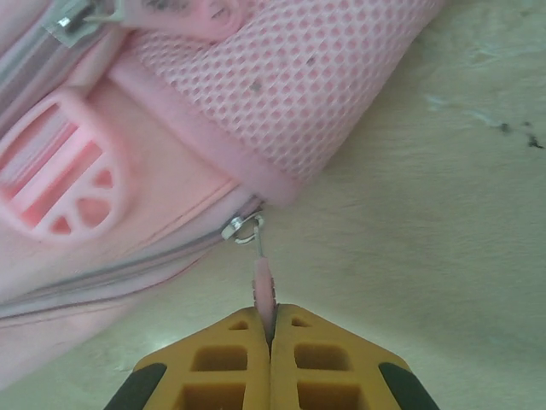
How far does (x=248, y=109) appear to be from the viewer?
100 mm

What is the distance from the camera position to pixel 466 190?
0.116 m

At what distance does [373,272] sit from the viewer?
124 mm

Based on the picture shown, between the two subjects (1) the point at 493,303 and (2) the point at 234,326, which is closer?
(2) the point at 234,326

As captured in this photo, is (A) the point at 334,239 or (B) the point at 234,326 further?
(A) the point at 334,239

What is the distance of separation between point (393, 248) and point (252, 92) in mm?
74

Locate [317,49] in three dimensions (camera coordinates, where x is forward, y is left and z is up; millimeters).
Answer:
(108, -15, 49)

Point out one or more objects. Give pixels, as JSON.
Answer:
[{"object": "metal slider", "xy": [243, 227]}, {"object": "mesh side pocket", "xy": [299, 77]}]

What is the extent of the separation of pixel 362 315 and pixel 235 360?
0.068 meters

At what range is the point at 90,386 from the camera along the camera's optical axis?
6.39 inches

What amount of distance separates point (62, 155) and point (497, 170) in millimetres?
136

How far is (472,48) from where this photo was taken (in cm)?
11.8

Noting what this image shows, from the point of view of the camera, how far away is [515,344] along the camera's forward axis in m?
0.109

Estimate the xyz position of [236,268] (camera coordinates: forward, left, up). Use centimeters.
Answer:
(14.1, 1.4, -2.8)

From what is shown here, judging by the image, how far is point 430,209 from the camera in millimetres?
119

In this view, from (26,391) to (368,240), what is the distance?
192mm

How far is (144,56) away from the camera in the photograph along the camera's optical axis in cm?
9.7

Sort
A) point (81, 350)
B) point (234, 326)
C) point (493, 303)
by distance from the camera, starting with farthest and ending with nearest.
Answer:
point (81, 350) → point (493, 303) → point (234, 326)
